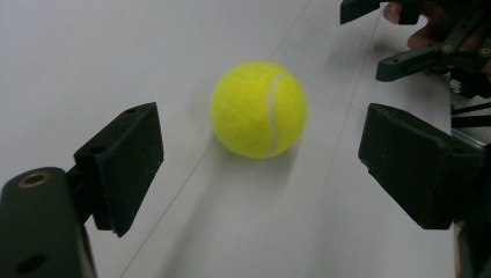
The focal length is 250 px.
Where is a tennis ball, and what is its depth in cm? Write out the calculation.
Position in the image: (258, 103)
Opposite edges: (258, 61), (258, 158)
Apparent size = 158 - 61 = 97 px
True size ~ 6.1 cm
Depth = focal length * true size / apparent size = 250 * 6.1 / 97 = 15.7 cm
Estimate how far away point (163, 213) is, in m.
0.160
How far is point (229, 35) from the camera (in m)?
0.264
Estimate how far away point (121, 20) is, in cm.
24.0
